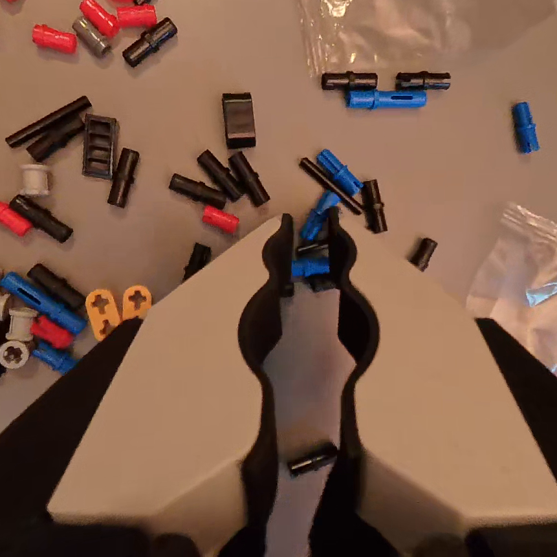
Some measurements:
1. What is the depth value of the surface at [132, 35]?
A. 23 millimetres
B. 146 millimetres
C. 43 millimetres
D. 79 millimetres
B.
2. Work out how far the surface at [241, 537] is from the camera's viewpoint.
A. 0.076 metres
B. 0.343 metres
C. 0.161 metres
C.
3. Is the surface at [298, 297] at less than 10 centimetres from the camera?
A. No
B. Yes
A.
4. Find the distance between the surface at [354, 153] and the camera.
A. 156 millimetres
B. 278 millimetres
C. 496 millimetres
A.
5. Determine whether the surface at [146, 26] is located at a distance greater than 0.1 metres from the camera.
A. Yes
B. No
A.
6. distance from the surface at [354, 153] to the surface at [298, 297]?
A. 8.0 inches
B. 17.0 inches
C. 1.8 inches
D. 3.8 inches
C.
